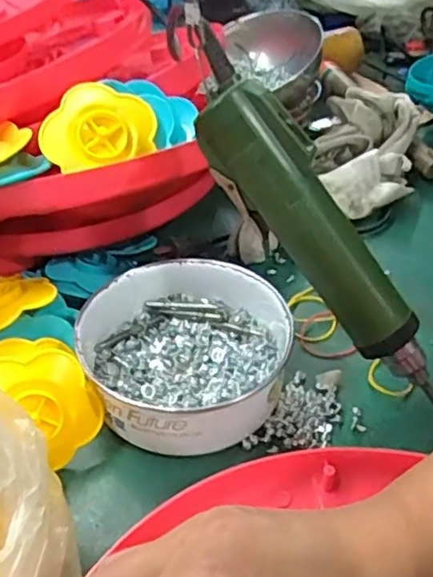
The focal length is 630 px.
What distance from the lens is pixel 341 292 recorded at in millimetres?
400

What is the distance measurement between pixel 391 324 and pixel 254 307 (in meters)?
0.104

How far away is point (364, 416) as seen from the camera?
42.7 centimetres

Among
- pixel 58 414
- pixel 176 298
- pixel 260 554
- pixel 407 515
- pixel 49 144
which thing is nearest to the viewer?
pixel 260 554

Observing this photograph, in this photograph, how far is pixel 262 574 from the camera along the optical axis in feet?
0.680

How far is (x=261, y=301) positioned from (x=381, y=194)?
20.2cm

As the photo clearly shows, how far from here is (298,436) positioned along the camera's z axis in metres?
0.413

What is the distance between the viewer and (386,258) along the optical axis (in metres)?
0.547

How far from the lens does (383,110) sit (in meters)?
0.652

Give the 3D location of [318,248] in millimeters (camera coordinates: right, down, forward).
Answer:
(62, -24, 395)

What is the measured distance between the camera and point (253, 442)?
1.339 ft

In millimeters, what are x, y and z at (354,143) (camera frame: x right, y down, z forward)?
(131, -137, 629)

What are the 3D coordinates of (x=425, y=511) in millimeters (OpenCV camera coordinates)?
(79, 85, 237)

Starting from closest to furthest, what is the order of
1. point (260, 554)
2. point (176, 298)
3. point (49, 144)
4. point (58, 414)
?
point (260, 554)
point (58, 414)
point (49, 144)
point (176, 298)

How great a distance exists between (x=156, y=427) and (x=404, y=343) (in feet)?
0.547

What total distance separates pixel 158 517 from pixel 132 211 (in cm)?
25.9

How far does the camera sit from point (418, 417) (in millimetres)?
429

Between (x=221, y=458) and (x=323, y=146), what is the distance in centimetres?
35.7

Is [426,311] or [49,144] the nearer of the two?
[49,144]

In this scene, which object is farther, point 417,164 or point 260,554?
point 417,164

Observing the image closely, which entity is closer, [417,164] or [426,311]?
[426,311]

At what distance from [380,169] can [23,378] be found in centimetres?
39.8

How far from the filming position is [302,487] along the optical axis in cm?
34.4
